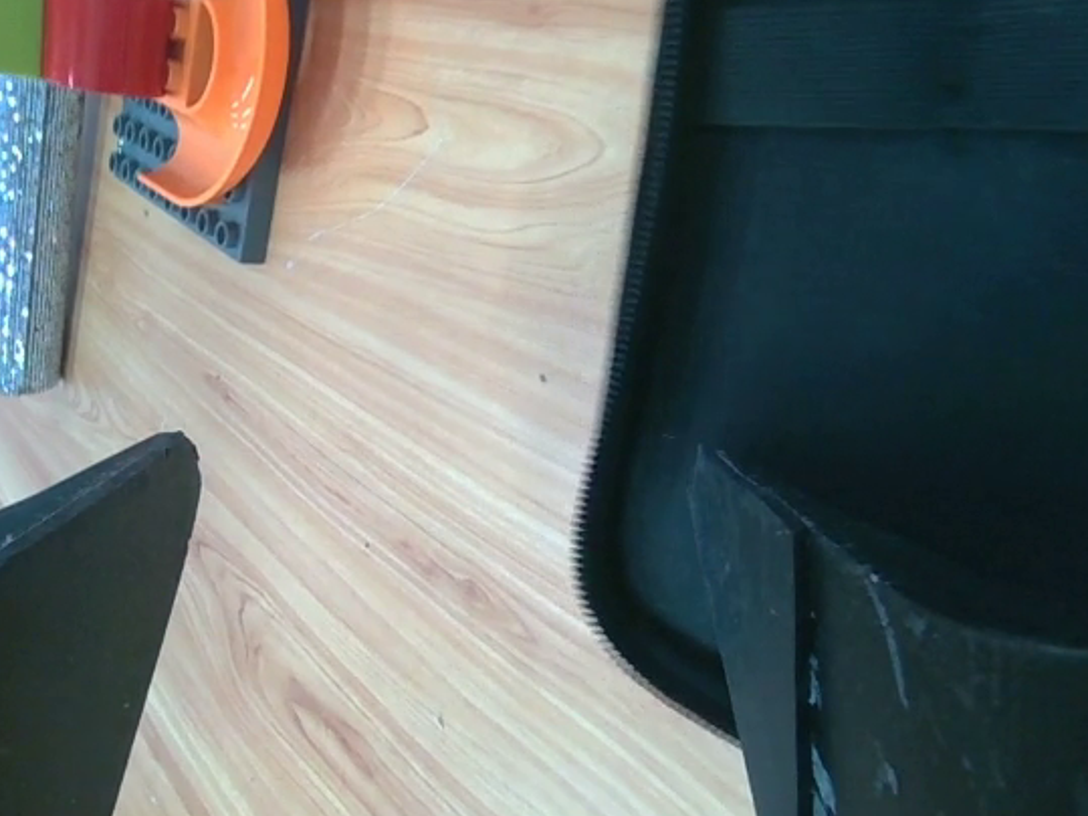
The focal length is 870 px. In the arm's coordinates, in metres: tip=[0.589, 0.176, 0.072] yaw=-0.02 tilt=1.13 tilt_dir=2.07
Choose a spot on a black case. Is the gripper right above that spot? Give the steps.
Black case: pixel (927, 322)
Spot straight below the gripper: (595, 443)
Error right in the image ≈ 0.064 m
Error up in the image ≈ 0.021 m
Image right, in the arm's axes = (cos(yaw), sin(yaw)) = (cos(-0.02), sin(-0.02)) = (1.000, -0.020)
Image up, in the arm's axes = (-sin(yaw), cos(yaw)) = (0.020, 1.000)
Move = error right × image right + error up × image up = 0.064 × (1.000, -0.020) + 0.021 × (0.020, 1.000) = (0.064, 0.020) m
Goal = tip + move = (0.589, 0.176) + (0.064, 0.020) = (0.653, 0.196) m
Length of the move = √(0.064² + 0.020²) = 0.067 m
Lined up (within 0.02 m)? 0.067 ≥ 0.02, so no
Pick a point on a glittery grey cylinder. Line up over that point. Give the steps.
Glittery grey cylinder: pixel (41, 114)
Spot straight below the gripper: (595, 443)
Error right in the image ≈ -0.311 m
Error up in the image ≈ 0.137 m
Image right, in the arm's axes = (cos(yaw), sin(yaw)) = (cos(-0.02), sin(-0.02)) = (1.000, -0.020)
Image up, in the arm's axes = (-sin(yaw), cos(yaw)) = (0.020, 1.000)
Move = error right × image right + error up × image up = -0.311 × (1.000, -0.020) + 0.137 × (0.020, 1.000) = (-0.308, 0.143) m
Goal = tip + move = (0.589, 0.176) + (-0.308, 0.143) = (0.281, 0.319) m
Length of the move = √((-0.308)² + 0.143²) = 0.340 m
Lined up already (within 0.02 m)? 0.340 ≥ 0.02, so no
